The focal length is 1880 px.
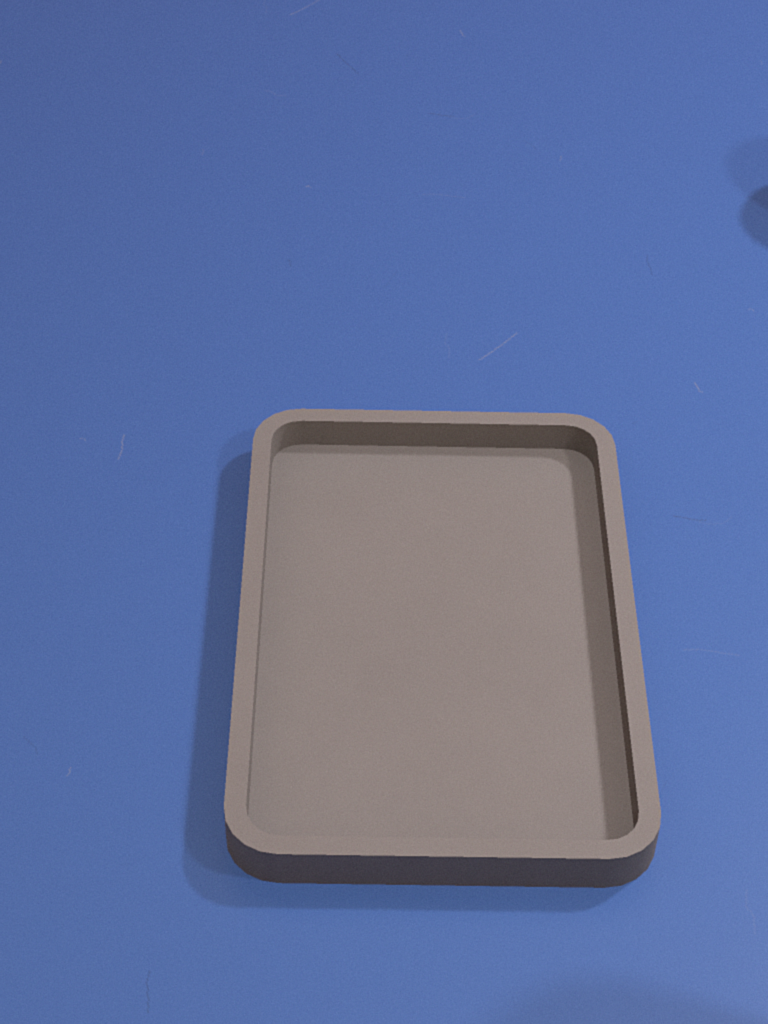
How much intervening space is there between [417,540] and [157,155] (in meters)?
0.256

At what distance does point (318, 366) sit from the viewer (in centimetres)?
70.4

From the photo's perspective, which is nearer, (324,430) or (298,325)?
(324,430)

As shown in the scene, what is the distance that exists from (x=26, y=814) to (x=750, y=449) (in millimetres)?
289

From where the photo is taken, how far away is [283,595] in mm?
616

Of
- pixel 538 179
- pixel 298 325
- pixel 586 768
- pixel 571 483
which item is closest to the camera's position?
pixel 586 768

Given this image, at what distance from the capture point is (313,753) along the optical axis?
0.569m

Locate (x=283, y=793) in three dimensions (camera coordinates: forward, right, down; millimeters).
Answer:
(558, -30, 84)

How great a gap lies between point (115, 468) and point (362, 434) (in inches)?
3.46

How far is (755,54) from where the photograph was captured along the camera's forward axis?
2.851 feet

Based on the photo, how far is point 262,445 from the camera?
25.61 inches

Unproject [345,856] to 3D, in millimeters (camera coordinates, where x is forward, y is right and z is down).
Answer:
(530, -11, 97)

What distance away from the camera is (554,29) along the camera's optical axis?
2.892 ft

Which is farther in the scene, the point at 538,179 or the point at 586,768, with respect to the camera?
the point at 538,179

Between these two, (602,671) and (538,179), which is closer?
(602,671)

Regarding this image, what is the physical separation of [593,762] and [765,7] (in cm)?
47.4

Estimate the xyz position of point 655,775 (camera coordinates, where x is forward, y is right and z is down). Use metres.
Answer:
(0.552, 0.080, 0.077)

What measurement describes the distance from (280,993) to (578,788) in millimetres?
110

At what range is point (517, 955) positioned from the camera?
1.719ft

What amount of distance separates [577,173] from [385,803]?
1.126 feet

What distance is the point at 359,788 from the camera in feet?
1.838

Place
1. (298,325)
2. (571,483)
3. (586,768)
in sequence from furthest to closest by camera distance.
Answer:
(298,325)
(571,483)
(586,768)

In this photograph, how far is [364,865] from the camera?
0.533 meters
